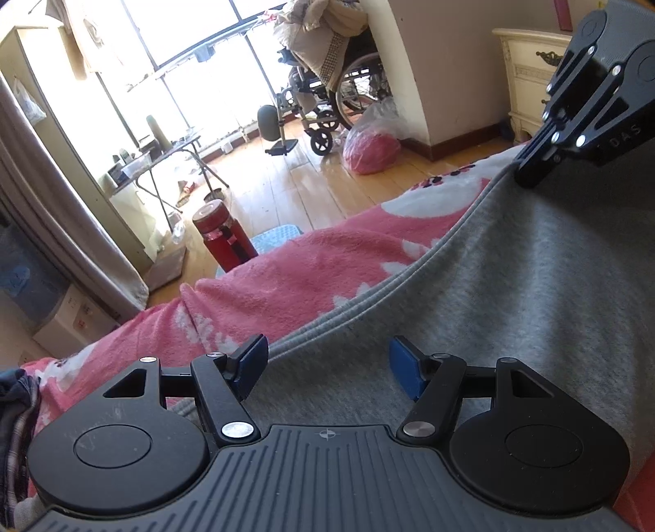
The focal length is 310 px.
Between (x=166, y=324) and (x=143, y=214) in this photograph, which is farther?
(x=143, y=214)

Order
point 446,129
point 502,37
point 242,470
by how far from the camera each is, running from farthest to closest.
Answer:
point 446,129, point 502,37, point 242,470

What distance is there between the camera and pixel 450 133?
3.932ft

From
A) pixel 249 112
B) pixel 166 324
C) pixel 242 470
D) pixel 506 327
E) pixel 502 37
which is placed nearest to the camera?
pixel 242 470

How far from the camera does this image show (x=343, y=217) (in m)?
1.19

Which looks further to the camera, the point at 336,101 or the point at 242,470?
the point at 336,101

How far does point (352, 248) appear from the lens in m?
0.25

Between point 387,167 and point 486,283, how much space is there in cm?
128.2

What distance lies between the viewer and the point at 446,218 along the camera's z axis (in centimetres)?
23.3

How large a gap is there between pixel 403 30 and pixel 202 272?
4.328 ft

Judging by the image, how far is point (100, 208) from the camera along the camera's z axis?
122.3 centimetres

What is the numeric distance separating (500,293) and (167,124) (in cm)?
300.1

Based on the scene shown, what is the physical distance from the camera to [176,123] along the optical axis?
233.6cm

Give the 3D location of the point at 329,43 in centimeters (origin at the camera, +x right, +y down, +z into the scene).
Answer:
(-0.1, -101.7, 111.3)

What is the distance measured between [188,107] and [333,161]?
171.6cm

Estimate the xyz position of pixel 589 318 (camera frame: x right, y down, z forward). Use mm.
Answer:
(145, 28, 124)

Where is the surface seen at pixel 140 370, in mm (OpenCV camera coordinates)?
(-59, 32, 79)

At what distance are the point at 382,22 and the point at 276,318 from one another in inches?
50.69

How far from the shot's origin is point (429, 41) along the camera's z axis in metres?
0.92

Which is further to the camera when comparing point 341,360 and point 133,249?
point 133,249

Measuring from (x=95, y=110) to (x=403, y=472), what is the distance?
2147mm

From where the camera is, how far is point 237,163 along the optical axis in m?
2.26

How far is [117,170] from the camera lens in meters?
1.27
